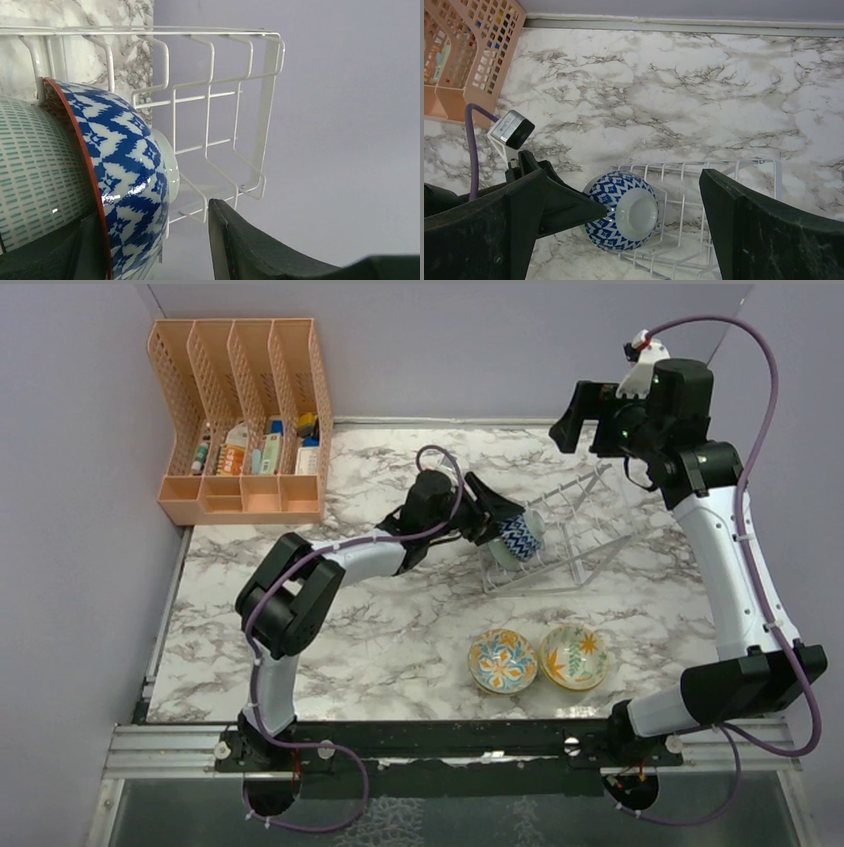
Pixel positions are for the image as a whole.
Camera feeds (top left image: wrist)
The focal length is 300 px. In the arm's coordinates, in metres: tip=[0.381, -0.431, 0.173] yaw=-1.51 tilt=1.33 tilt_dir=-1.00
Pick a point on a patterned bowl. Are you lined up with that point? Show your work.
Patterned bowl: at (127, 180)
Spot straight below the gripper: (160, 205)
Offset right in the picture ≈ -0.024 m
Offset up in the picture ≈ 0.023 m
Picture right, in the arm's axes = (cos(yaw), sin(yaw)) = (cos(-1.51), sin(-1.51)) = (0.061, -0.998)
Picture up, in the arm's axes = (-sin(yaw), cos(yaw)) = (0.998, 0.061)
Move = offset right * picture right + offset up * picture up = -0.024 * (0.061, -0.998) + 0.023 * (0.998, 0.061) = (0.021, 0.025) m
Goal = tip + move = (0.381, -0.431) + (0.021, 0.025) = (0.402, -0.406) m
Length of the move = sqrt(0.021^2 + 0.025^2) = 0.033 m
Lined up (within 0.02 m)? 0.033 >= 0.02, so no
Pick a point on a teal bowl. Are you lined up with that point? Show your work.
Teal bowl: at (23, 171)
Spot straight below the gripper: (160, 205)
Offset right in the picture ≈ -0.042 m
Offset up in the picture ≈ 0.032 m
Picture right, in the arm's axes = (cos(yaw), sin(yaw)) = (cos(-1.51), sin(-1.51)) = (0.061, -0.998)
Picture up, in the arm's axes = (-sin(yaw), cos(yaw)) = (0.998, 0.061)
Move = offset right * picture right + offset up * picture up = -0.042 * (0.061, -0.998) + 0.032 * (0.998, 0.061) = (0.029, 0.044) m
Goal = tip + move = (0.381, -0.431) + (0.029, 0.044) = (0.410, -0.387) m
Length of the move = sqrt(0.029^2 + 0.044^2) = 0.053 m
Lined up (within 0.02 m)? 0.053 >= 0.02, so no
